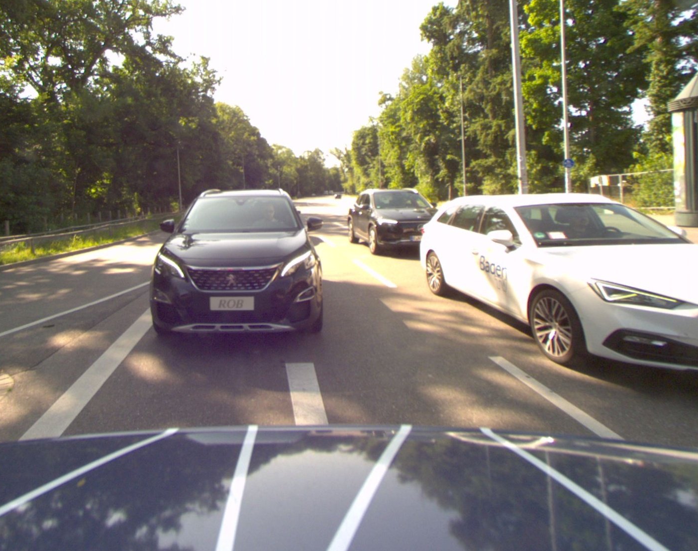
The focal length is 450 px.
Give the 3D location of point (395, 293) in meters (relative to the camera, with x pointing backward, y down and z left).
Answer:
(-7.82, 0.26, -0.64)

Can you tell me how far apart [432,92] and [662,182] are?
112ft

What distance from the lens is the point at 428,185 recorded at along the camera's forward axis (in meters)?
54.3

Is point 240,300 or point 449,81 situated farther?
point 449,81

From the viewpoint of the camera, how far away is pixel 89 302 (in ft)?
22.9

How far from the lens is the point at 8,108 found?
18.7 metres

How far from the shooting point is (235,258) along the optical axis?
462 centimetres

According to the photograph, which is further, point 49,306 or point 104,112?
point 104,112

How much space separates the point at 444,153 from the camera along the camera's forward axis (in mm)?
50005

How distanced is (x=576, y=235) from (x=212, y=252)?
415 cm

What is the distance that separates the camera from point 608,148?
32851 mm

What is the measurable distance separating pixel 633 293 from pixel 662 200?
24611mm

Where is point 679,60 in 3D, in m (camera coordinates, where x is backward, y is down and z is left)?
(-27.46, -11.94, -17.50)

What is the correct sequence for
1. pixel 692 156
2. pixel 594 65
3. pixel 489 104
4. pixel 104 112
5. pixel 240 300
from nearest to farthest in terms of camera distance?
1. pixel 240 300
2. pixel 692 156
3. pixel 104 112
4. pixel 594 65
5. pixel 489 104

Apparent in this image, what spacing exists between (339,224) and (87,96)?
17.9 metres

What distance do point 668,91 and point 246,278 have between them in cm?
3136

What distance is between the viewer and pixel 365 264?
10.6 m

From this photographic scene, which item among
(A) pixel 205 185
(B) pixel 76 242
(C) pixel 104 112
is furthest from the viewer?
(A) pixel 205 185

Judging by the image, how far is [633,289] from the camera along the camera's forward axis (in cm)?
407

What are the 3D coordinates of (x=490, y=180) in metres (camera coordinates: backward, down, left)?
(-40.98, -8.26, -11.44)

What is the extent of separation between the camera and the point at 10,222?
1771 centimetres

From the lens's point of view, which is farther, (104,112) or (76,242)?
(104,112)

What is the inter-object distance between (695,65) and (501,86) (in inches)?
420
